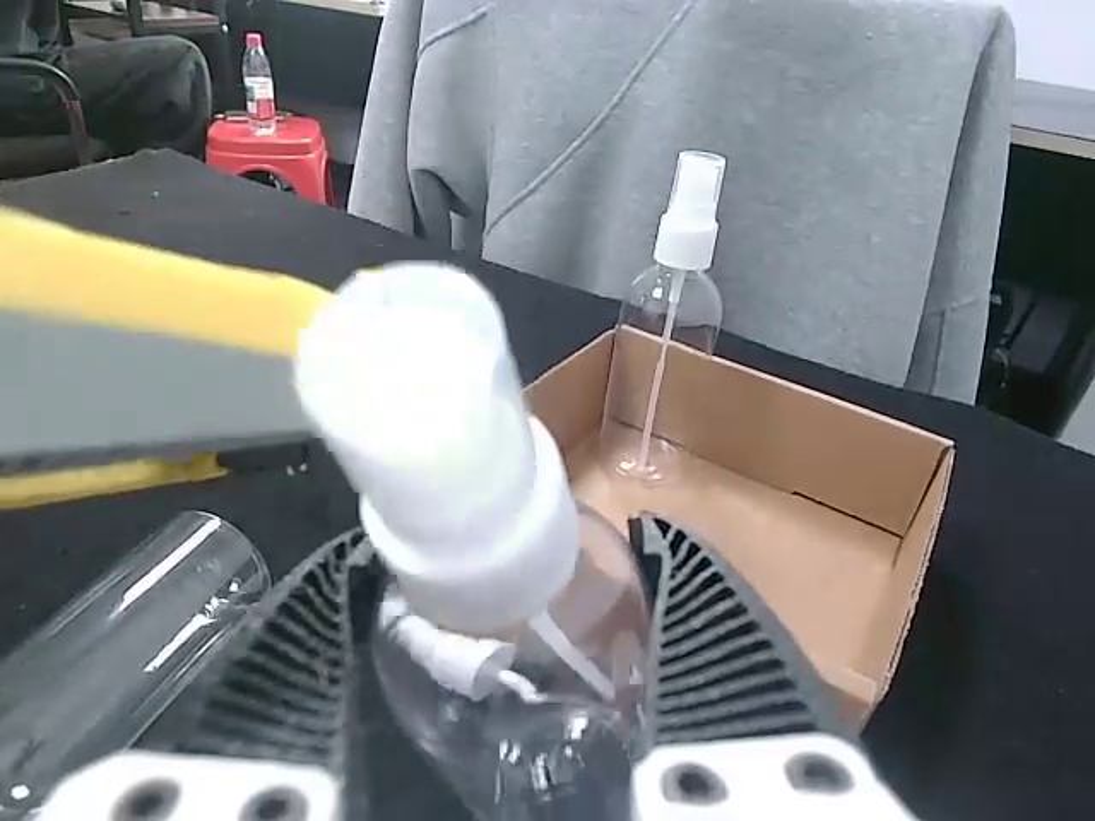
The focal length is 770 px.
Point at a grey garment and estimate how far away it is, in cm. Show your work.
Location: (685, 120)
Edges: (369, 91), (1002, 206)
Apparent size = √((1002 - 369)² + (206 - 91)²) = 643 px
Physical size ≈ 48.9 cm
Depth = focal length × physical size / apparent size = 770 × 48.9 / 643 = 58.6 cm
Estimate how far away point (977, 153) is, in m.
0.545
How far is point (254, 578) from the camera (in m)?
0.253
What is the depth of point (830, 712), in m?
0.088
